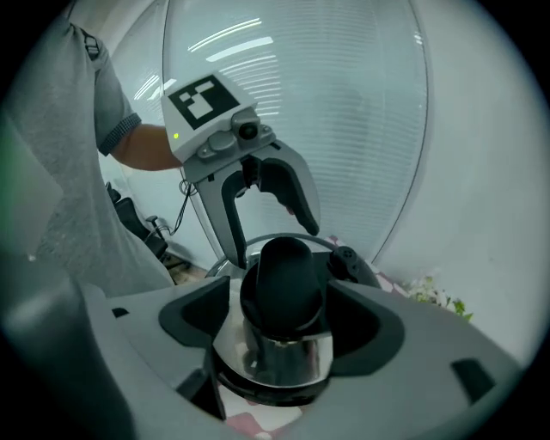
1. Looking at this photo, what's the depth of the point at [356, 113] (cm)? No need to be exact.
30
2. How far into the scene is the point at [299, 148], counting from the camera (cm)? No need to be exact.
41
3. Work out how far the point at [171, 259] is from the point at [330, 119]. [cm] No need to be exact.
194
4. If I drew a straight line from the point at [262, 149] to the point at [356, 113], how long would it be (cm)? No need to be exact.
40
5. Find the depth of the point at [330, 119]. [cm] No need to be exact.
33
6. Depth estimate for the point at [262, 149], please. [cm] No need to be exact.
13
